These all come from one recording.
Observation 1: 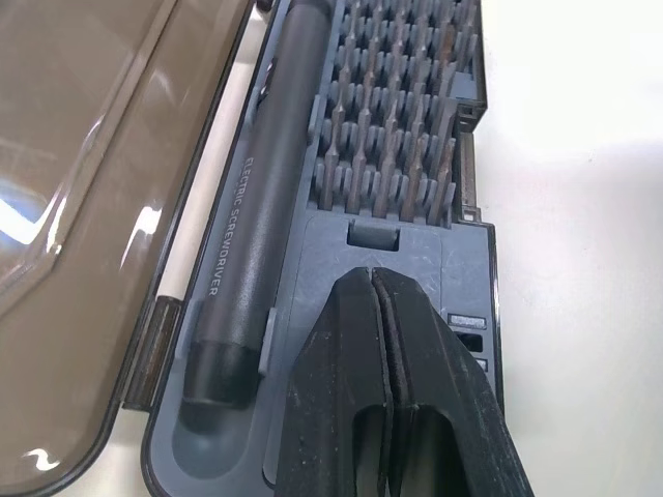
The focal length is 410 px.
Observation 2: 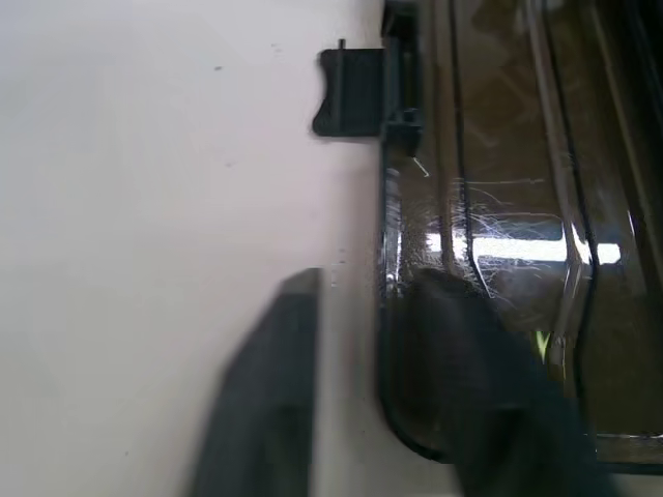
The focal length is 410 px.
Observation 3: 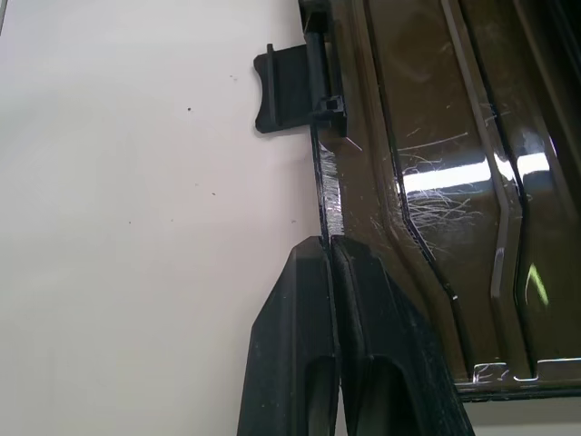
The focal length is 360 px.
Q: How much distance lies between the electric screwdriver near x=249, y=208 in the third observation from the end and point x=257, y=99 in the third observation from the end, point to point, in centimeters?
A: Approximately 4.3 centimetres.
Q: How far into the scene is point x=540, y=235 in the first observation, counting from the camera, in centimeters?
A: Roughly 13.1 centimetres.
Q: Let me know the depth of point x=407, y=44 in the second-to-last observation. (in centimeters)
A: I'd say 11.3 centimetres.
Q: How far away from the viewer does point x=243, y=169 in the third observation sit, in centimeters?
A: Close to 12.6 centimetres.
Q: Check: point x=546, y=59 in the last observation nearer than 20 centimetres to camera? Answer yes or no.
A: yes
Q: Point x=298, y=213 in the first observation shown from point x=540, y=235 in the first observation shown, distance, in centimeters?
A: That's roughly 7.9 centimetres.
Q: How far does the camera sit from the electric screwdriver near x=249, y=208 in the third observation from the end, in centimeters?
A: It's roughly 10.4 centimetres from the lens.
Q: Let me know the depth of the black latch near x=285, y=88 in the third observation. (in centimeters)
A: Its depth is about 13.0 centimetres.
